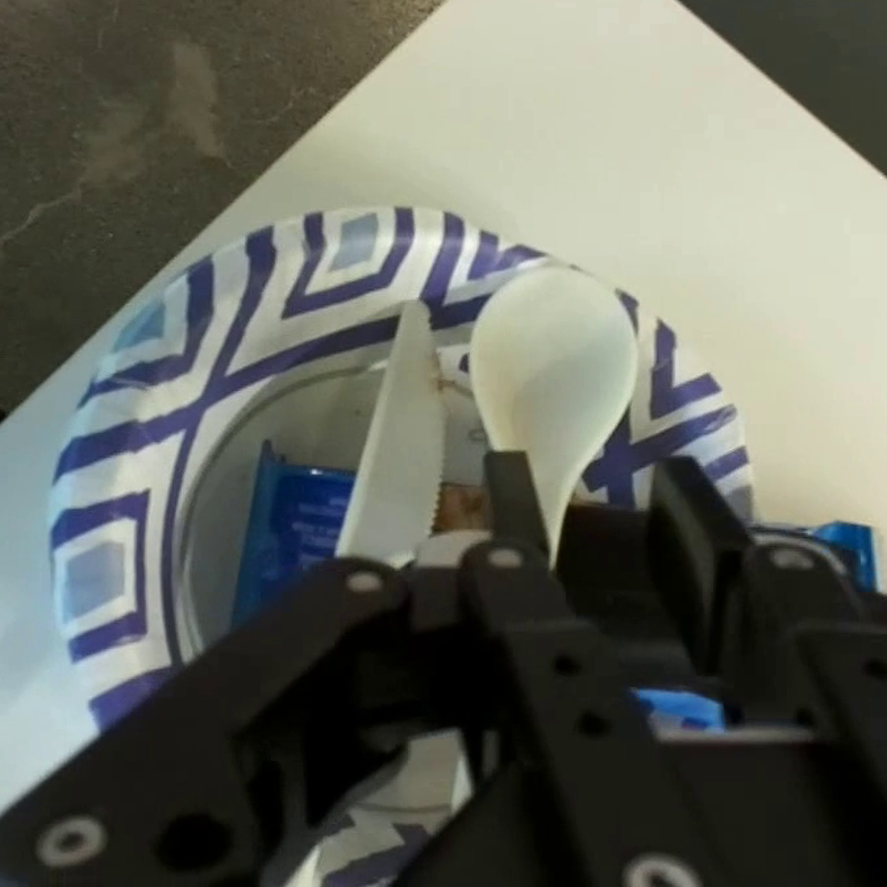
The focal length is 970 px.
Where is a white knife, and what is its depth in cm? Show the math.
Pixel: (399, 477)
Endpoints: (370, 426), (442, 446)
Apparent size = sqrt((442 - 370)**2 + (446 - 426)**2) = 75 px
Physical size ~ 1.5 cm
Distance = focal length * physical size / apparent size = 970 * 1.5 / 75 = 19.4 cm
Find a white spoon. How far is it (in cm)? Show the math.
Pixel: (550, 355)
Endpoints: (470, 372), (606, 438)
Apparent size = sqrt((606 - 470)**2 + (438 - 372)**2) = 151 px
Physical size ~ 3.2 cm
Distance = focal length * physical size / apparent size = 970 * 3.2 / 151 = 20.6 cm
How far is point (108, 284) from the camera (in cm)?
99.7
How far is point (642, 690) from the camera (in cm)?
19.0
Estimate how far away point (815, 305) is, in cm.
29.3
